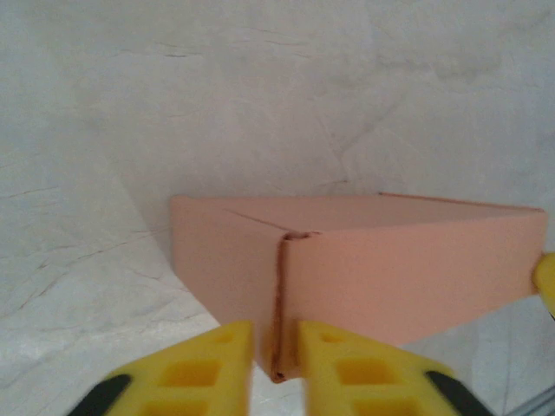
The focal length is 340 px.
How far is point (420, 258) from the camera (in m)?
0.114
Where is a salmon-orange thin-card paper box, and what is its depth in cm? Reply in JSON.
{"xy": [394, 269], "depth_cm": 10.8}
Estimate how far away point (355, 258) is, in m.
0.099
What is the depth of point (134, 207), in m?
0.159
